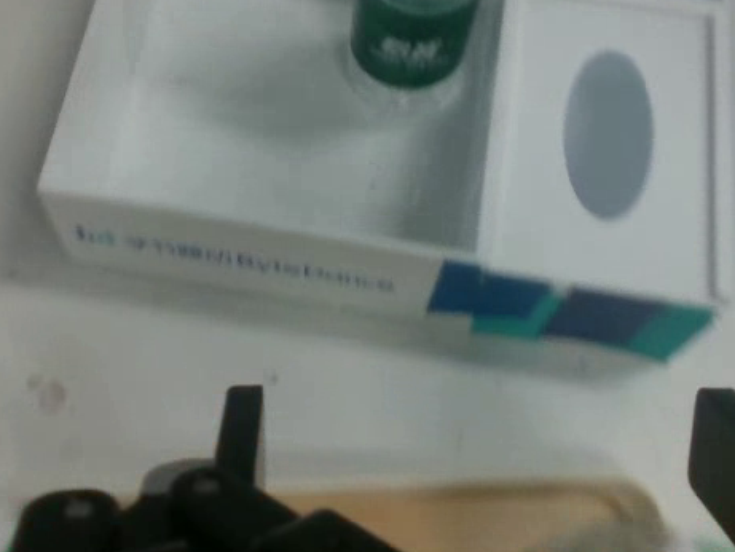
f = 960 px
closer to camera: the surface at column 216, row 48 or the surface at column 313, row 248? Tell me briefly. Looks like the surface at column 313, row 248.
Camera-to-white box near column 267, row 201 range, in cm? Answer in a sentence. It's 48.2 centimetres away.
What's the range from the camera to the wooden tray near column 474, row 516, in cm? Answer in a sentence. Its depth is about 43.0 centimetres.
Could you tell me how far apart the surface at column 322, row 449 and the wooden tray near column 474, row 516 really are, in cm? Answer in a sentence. The distance is about 7.2 centimetres.
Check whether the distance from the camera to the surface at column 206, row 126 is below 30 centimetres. no
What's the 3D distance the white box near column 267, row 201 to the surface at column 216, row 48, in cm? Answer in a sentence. My estimate is 9.9 centimetres.
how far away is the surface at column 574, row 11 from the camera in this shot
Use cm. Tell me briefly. 48.3 centimetres, roughly.
